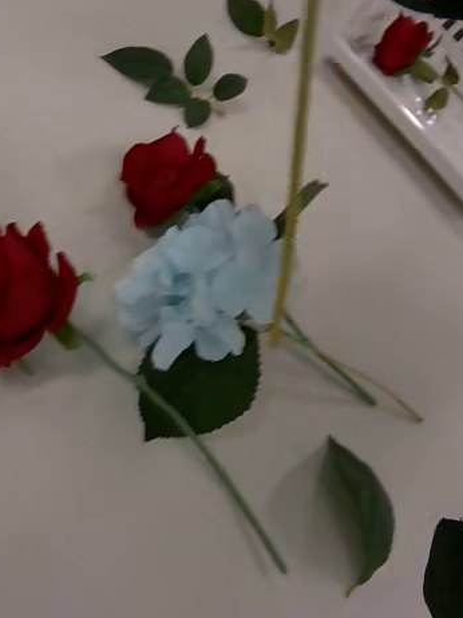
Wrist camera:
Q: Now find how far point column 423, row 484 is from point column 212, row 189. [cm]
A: 31.9 cm
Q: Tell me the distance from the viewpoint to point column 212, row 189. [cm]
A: 44.2 cm
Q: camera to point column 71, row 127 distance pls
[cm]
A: 46.2 cm
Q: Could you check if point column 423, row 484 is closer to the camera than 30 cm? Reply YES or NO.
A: NO
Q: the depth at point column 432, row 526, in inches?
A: 18.4 in
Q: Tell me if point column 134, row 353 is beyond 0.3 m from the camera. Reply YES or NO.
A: YES
